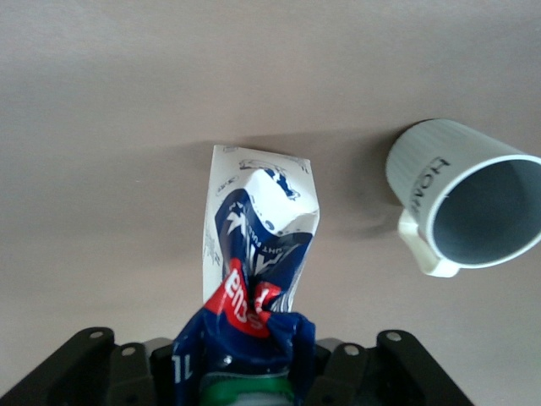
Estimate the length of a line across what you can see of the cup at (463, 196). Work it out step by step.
True span ≈ 10.2 cm
Endpoints: (463, 125), (463, 267)
Apparent span = 267 - 125 = 142 px
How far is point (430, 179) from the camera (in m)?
0.211
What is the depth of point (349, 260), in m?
0.336
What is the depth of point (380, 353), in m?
0.105
